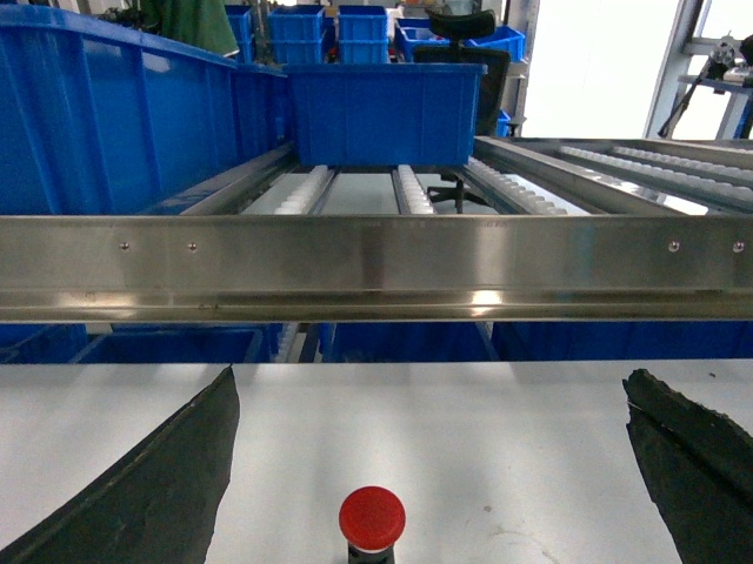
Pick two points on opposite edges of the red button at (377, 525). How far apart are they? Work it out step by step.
Real span ≈ 3.7 cm
Edge pixels: (339, 525), (405, 525)
Span in the image = 405 − 339 = 66 px
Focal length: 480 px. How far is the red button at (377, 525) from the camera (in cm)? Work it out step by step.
Depth = focal length × real span / span in the image = 480 × 3.7 / 66 = 26.9 cm
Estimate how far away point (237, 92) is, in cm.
76.4
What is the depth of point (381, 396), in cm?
45.3
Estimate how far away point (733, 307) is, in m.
0.426
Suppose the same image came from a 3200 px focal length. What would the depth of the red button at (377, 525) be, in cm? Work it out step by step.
Depth = focal length × real span / span in the image = 3200 × 3.7 / 66 = 179.4 cm
